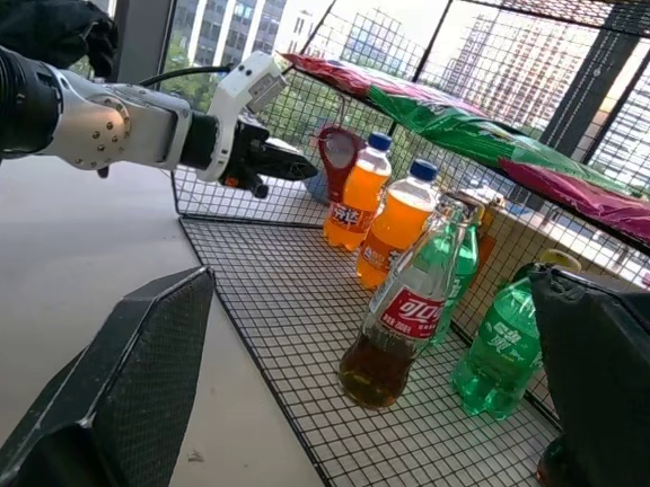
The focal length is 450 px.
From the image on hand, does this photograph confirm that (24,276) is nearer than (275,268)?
Yes

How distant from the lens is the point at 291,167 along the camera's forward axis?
451 millimetres

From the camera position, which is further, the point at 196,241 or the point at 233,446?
the point at 196,241

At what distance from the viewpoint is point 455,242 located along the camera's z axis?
327mm

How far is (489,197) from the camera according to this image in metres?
0.551

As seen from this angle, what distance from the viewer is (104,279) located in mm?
377

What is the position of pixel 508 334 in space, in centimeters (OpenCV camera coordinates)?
(15.1, 7.5, 36.7)

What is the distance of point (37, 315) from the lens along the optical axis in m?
0.319

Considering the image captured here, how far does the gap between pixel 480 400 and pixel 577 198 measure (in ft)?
0.769

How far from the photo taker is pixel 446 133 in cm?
30.0

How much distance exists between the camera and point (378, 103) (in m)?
0.353

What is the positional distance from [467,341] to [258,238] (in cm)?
26.3

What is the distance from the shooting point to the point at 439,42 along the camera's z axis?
765 mm

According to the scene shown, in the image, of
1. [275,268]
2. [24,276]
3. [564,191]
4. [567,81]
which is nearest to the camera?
[564,191]

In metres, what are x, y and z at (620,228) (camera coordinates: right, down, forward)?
(0.130, -0.007, 0.195)

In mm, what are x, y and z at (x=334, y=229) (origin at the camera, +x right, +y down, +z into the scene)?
(13, -18, 576)

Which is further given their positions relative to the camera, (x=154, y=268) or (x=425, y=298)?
(x=154, y=268)

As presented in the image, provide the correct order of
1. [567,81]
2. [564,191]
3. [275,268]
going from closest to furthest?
[564,191]
[275,268]
[567,81]

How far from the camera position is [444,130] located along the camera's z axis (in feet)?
0.993

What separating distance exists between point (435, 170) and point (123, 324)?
43.7cm

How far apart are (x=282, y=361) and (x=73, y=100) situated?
0.798 ft

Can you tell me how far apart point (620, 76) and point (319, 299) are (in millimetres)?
587

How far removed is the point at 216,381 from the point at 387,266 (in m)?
0.235
